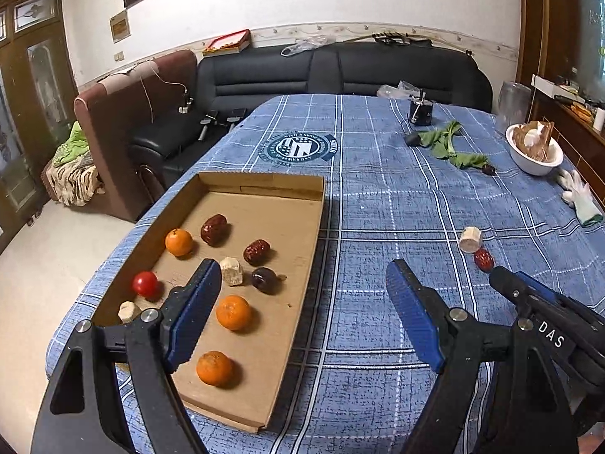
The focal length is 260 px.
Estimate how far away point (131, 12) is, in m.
1.478
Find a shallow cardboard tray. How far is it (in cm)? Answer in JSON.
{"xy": [276, 208], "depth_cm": 35.7}
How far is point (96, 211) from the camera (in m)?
1.585
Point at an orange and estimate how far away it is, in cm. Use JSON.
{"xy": [232, 312], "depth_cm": 20.6}
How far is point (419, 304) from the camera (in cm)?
8.0
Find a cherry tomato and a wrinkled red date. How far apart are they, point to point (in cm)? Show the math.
Cherry tomato: at (144, 283), depth ≈ 22.9 cm
Wrinkled red date: at (255, 251), depth ≈ 27.4 cm
Gap across the image ≈ 12.7 cm
Depth gap = 27.4 - 22.9 = 4.5 cm
Distance = √(gap across the image² + depth gap²) = √(12.7² + 4.5²) = 13.5 cm
